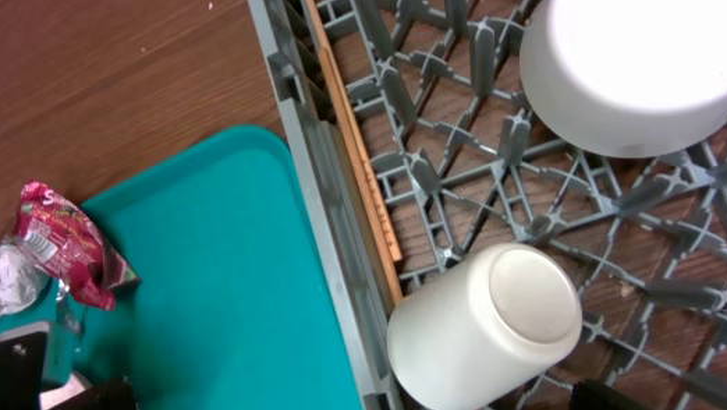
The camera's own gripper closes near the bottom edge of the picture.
I need to move sideways to line up with the white cup @ column 486, row 327, and the move is 6 cm to the right.
The along-axis distance from the fingertips to the white cup @ column 486, row 327 works out to 9 cm.
Moving straight along its axis, the tool tip reaches the level of the red snack wrapper after 27 cm.
Measured left/right from the fingertips, the red snack wrapper sits 25 cm to the left.
